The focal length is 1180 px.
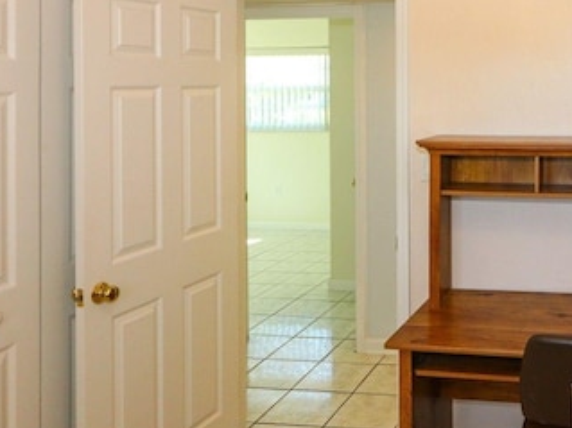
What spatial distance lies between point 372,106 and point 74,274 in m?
3.01

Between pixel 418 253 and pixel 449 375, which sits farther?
pixel 418 253

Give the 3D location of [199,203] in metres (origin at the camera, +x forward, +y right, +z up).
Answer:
(4.26, -0.31, 0.04)

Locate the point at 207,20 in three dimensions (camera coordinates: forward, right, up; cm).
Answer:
(425, -28, 70)

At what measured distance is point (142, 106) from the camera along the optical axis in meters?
3.81

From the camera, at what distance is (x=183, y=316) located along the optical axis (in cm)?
418

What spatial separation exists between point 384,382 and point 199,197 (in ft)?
6.56

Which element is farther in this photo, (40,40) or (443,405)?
(443,405)

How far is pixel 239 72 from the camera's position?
466 cm

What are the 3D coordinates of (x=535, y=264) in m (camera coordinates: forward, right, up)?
(4.52, 0.95, -0.19)

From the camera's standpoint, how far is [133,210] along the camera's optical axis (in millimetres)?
3789

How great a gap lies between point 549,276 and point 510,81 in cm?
76

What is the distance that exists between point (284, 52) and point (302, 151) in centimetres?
105

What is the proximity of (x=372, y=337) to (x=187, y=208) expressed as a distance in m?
2.61

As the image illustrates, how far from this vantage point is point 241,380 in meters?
4.80

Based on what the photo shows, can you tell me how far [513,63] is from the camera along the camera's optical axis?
446 cm

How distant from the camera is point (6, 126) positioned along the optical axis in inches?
130

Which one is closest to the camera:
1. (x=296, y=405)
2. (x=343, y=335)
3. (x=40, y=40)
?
(x=40, y=40)

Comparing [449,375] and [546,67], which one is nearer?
[449,375]

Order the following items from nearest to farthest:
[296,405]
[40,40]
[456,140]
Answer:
[40,40] → [456,140] → [296,405]

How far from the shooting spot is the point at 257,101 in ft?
40.7

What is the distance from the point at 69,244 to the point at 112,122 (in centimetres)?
40

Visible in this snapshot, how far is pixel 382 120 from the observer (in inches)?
248
